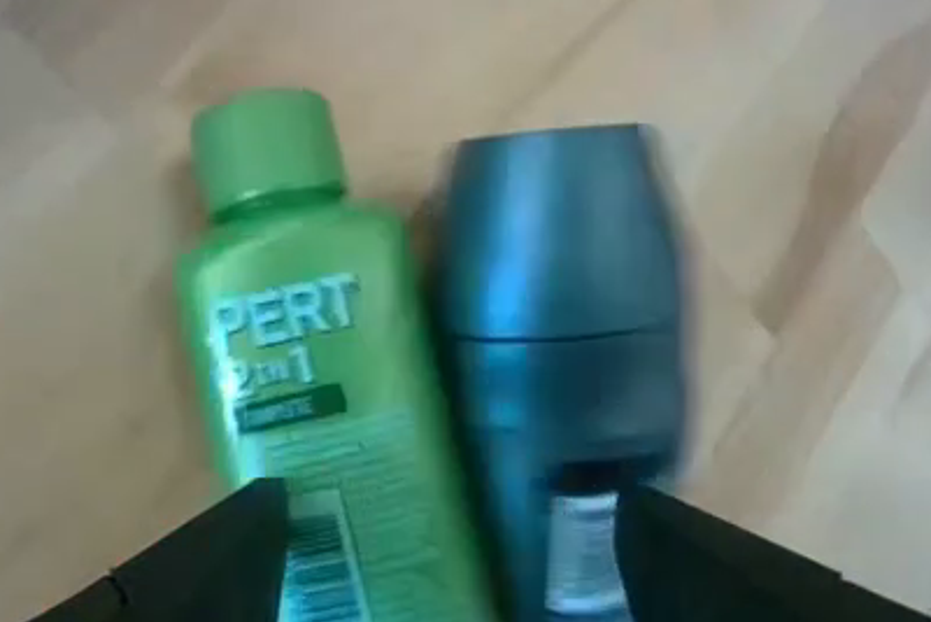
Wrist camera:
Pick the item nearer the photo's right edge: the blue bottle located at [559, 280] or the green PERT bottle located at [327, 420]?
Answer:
The blue bottle.
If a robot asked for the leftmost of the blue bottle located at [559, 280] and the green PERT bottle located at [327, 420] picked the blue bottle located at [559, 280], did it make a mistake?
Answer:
Yes.
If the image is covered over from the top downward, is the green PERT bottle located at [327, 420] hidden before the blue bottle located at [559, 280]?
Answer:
No.
